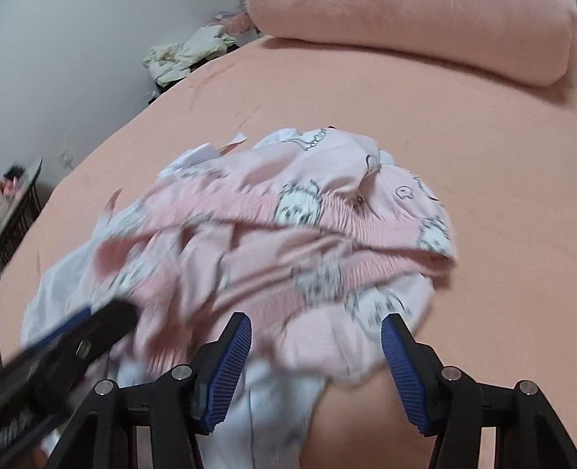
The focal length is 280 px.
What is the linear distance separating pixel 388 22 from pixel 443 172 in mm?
378

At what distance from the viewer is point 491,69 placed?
351 mm

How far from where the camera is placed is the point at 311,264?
0.472ft

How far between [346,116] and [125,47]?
1790 mm

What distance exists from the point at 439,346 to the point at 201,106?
0.52 m

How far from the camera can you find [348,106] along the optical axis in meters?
0.35

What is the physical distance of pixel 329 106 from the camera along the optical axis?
0.36 metres

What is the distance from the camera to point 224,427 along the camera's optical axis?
0.13 m

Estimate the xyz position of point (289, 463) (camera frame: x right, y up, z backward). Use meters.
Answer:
(-0.003, -0.137, -0.126)

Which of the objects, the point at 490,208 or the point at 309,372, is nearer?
the point at 309,372

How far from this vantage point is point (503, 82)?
34.5 centimetres

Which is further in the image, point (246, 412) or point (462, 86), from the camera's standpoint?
point (462, 86)

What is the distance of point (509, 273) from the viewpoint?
0.554 feet

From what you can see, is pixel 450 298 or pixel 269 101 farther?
pixel 269 101

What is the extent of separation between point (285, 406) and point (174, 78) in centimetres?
169.9

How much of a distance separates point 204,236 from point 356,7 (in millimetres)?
546

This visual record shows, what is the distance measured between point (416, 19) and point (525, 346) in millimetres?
526

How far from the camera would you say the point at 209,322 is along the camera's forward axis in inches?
5.19

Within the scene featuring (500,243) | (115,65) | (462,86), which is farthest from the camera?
(115,65)

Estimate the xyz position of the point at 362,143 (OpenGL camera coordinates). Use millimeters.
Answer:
(49, 61, -175)

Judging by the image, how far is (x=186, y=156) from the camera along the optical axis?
9.61 inches

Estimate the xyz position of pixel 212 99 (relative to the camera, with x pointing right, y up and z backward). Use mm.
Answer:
(-152, 261, -484)

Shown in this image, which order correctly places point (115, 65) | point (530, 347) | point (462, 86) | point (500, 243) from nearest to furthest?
1. point (530, 347)
2. point (500, 243)
3. point (462, 86)
4. point (115, 65)
